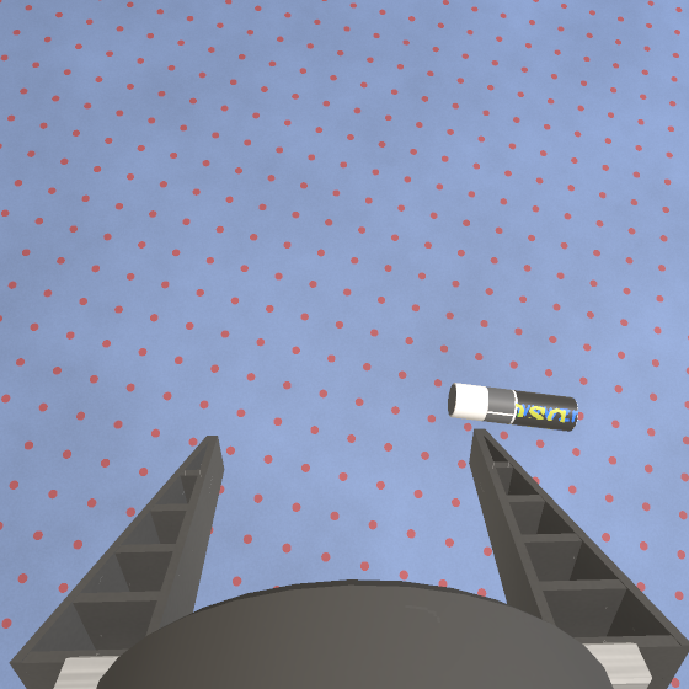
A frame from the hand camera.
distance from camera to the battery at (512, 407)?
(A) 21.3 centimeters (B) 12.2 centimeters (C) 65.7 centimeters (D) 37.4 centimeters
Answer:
(A) 21.3 centimeters
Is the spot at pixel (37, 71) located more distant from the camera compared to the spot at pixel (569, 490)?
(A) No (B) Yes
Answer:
(B) Yes
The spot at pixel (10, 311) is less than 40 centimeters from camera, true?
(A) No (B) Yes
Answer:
(B) Yes
